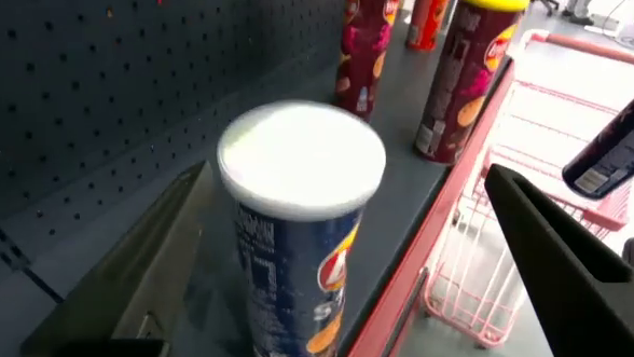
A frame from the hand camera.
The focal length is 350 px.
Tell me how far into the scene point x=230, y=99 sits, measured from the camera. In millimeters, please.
511 millimeters
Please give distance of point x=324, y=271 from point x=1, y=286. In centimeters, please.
34.2 centimeters
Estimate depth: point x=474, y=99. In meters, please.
0.425 meters
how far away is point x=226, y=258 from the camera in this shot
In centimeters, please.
36.2 centimeters
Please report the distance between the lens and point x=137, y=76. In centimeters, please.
37.7 centimeters
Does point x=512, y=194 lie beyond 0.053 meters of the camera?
Yes
